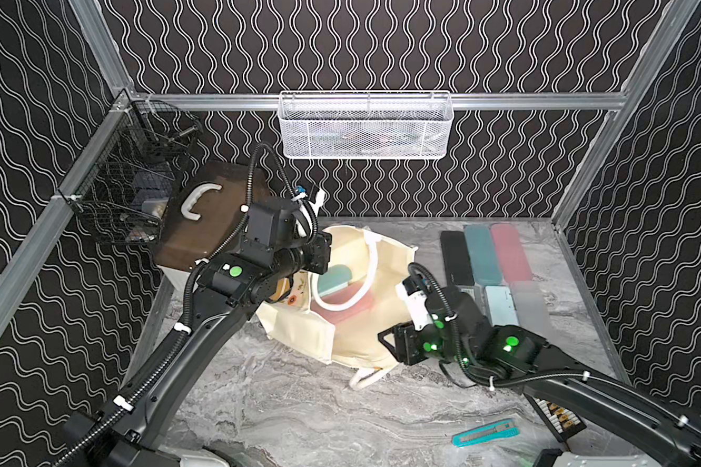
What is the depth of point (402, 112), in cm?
59.8
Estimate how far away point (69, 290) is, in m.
0.761
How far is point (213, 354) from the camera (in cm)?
48.3
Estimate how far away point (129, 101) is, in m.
0.920
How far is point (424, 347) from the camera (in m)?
0.648
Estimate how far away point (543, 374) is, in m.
0.501
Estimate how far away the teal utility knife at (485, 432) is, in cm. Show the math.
Endpoints: (451, 439), (519, 425)
Actual span ≈ 14.7 cm
Span in the image = √((519 - 451)² + (439 - 425)²) = 69 px
Focal length ≈ 390 px
Distance from the camera = focal length × actual span / span in the image = 390 × 14.7 / 69 = 83.1 cm
